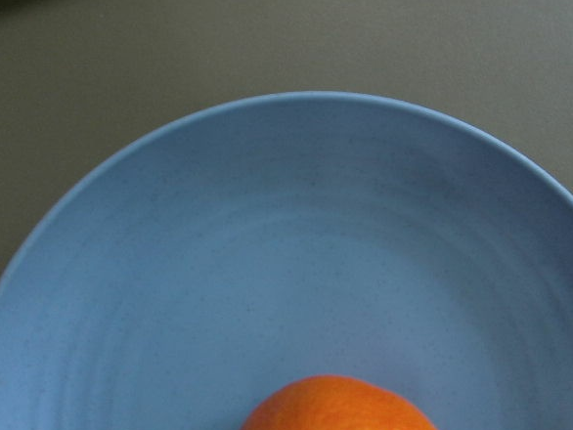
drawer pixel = Drawer not found.
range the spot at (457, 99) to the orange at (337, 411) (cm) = 12.6
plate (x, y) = (275, 239)
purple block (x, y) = Not in frame.
